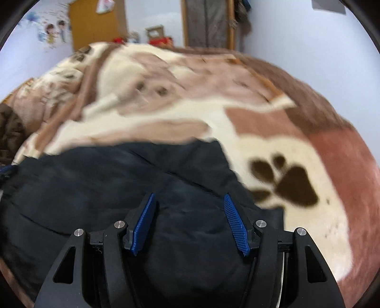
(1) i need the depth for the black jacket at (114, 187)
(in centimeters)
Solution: The black jacket at (114, 187) sits about 11.8cm away.
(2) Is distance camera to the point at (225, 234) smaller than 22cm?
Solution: Yes
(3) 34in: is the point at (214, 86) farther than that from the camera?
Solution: No
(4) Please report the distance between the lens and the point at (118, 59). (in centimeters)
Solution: It's roughly 42.0cm from the lens.
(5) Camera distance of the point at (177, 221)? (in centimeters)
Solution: I'd estimate 10.4cm.
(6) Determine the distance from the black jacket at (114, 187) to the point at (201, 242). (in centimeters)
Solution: Estimated: 8.7cm.
